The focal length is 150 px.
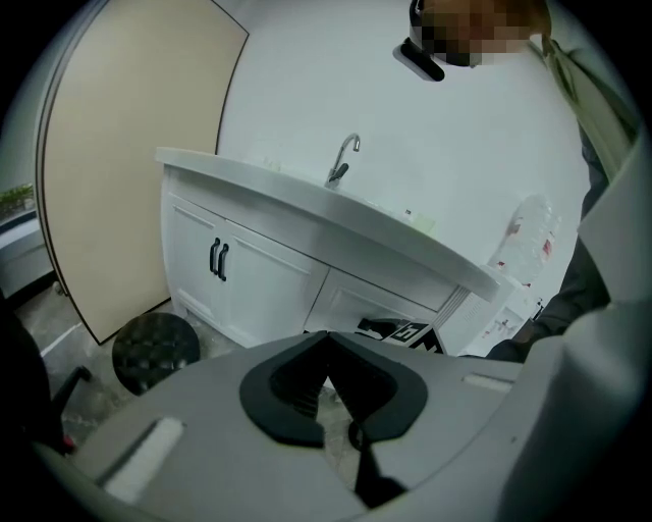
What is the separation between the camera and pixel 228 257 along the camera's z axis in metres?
0.381

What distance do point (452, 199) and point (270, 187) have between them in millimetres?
796

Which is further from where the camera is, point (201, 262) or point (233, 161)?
point (201, 262)

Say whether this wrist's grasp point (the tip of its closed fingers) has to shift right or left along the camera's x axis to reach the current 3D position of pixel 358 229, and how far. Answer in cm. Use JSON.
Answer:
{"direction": "right", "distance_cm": 4.5}

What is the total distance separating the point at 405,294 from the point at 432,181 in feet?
1.955

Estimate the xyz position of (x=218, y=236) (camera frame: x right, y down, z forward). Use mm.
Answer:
(-290, -62, 363)

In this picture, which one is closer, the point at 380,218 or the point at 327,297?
the point at 380,218

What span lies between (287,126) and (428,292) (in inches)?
35.43

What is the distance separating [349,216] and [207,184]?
1.215ft

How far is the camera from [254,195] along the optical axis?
302 millimetres

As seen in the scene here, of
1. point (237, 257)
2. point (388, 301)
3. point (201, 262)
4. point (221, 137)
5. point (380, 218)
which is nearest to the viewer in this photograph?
point (380, 218)

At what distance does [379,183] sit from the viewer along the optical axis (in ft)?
2.111

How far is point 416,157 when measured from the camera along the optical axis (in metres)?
0.563

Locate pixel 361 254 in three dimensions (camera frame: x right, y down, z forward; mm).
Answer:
(71, -9, 307)

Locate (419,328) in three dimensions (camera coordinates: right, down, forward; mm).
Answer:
(147, 111, 211)

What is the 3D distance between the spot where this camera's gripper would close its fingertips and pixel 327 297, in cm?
25.8

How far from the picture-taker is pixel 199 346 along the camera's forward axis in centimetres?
43.1

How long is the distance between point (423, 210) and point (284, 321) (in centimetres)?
74.6

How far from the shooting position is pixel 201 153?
256 mm

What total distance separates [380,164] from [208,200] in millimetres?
678

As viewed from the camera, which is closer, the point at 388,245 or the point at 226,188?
the point at 388,245

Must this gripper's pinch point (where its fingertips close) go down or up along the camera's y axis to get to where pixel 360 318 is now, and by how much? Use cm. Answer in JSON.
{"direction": "down", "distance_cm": 9.8}

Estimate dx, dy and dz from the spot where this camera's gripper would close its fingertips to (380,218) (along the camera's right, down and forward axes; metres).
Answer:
(0.079, -0.118, 0.125)

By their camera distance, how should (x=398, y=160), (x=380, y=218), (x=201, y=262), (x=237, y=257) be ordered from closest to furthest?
(x=380, y=218), (x=237, y=257), (x=201, y=262), (x=398, y=160)

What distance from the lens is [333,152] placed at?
63.1 centimetres

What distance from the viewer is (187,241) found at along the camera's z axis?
39.6 centimetres

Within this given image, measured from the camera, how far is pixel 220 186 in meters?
0.308
